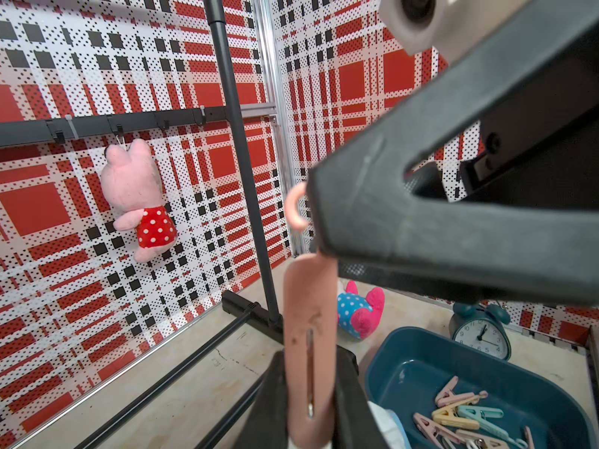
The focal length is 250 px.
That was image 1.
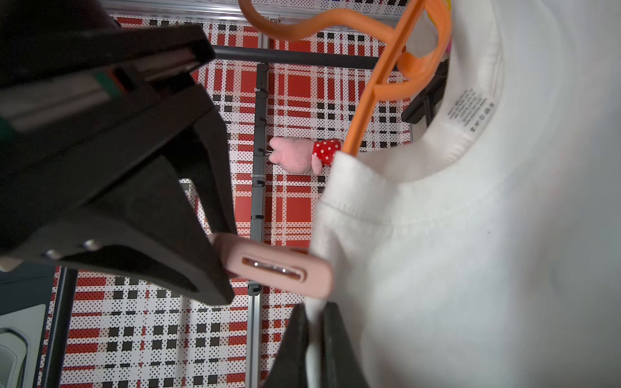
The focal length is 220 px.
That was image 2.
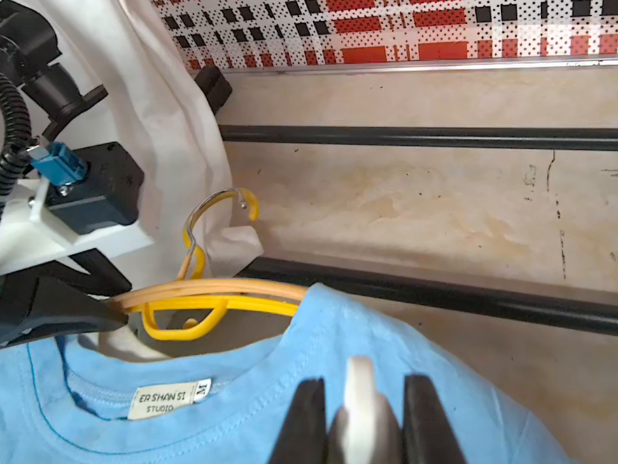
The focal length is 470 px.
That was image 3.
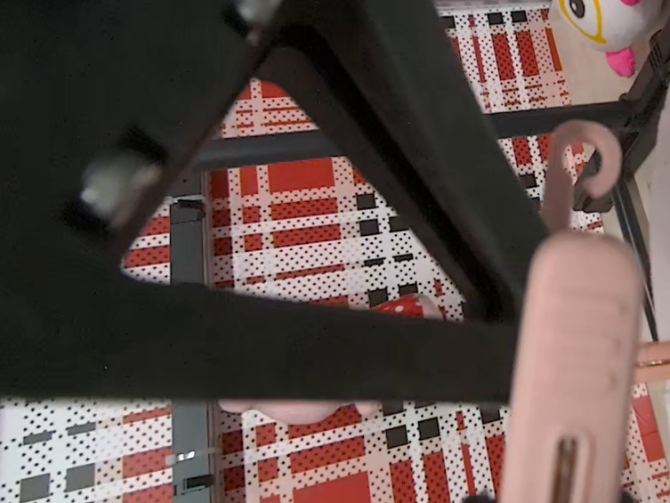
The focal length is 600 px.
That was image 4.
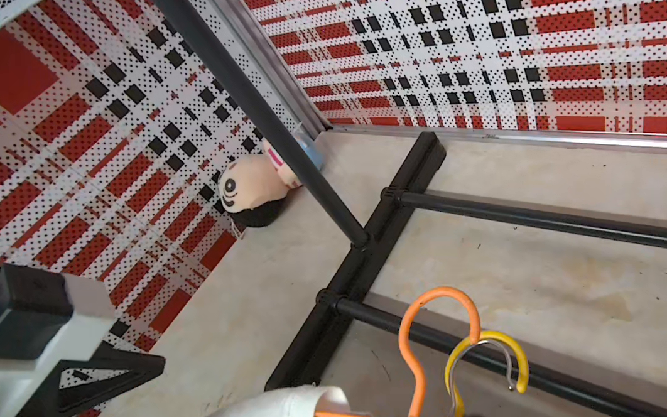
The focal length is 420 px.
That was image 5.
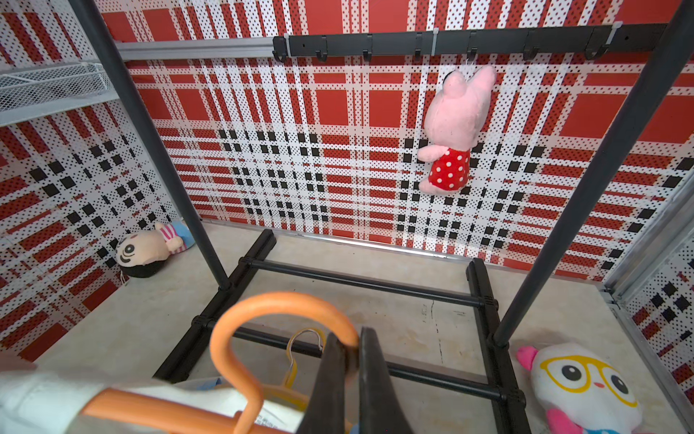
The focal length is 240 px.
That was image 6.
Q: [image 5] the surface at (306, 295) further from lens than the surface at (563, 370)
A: Yes.
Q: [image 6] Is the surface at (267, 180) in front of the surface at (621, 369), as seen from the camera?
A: No.
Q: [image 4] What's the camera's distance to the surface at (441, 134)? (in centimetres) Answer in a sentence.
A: The surface at (441, 134) lies at roughly 7.5 centimetres from the camera.
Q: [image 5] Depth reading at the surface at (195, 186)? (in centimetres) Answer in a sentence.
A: Looking through the camera, the surface at (195, 186) is about 77.9 centimetres away.
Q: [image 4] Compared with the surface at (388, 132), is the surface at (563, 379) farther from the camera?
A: No.
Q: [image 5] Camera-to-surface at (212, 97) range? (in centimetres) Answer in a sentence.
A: The picture puts the surface at (212, 97) at a depth of 78.1 centimetres.
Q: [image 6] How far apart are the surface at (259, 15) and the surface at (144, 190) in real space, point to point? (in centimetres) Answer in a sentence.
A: A straight line from the surface at (259, 15) to the surface at (144, 190) would be 55.0 centimetres long.
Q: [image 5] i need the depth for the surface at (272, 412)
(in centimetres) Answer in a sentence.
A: The surface at (272, 412) lies at roughly 31.8 centimetres from the camera.
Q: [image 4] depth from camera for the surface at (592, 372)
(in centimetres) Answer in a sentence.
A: From where the picture was taken, the surface at (592, 372) is about 6.3 centimetres away.
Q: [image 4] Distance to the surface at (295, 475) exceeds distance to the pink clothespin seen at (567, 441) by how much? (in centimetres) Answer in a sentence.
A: The extra depth of the surface at (295, 475) over the pink clothespin seen at (567, 441) is 59.5 centimetres.
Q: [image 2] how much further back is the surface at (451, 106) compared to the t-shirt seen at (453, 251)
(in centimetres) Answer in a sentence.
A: With the t-shirt seen at (453, 251) set to zero depth, the surface at (451, 106) sits at 3.0 centimetres.
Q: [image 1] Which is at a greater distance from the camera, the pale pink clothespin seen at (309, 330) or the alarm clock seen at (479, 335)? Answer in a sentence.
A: Out of the pale pink clothespin seen at (309, 330) and the alarm clock seen at (479, 335), the one further from the camera is the alarm clock.
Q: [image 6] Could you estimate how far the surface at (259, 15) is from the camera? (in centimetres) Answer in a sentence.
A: Judging by eye, the surface at (259, 15) is 45.9 centimetres from the camera.
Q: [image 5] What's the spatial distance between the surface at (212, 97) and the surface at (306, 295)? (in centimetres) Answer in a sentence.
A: The segment joining the surface at (212, 97) and the surface at (306, 295) has a length of 37.3 centimetres.
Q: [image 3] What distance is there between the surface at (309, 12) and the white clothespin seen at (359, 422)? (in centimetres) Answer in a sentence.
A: A string stretched from the surface at (309, 12) to the white clothespin seen at (359, 422) would measure 62.4 centimetres.
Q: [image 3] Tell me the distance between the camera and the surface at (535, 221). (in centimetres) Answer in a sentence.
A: In camera coordinates, the surface at (535, 221) has a depth of 39.2 centimetres.
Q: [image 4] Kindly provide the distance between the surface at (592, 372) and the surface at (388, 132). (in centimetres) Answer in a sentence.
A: The 3D distance between the surface at (592, 372) and the surface at (388, 132) comes to 4.3 centimetres.
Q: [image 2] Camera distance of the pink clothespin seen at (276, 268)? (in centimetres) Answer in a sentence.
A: The depth of the pink clothespin seen at (276, 268) is 8.8 centimetres.
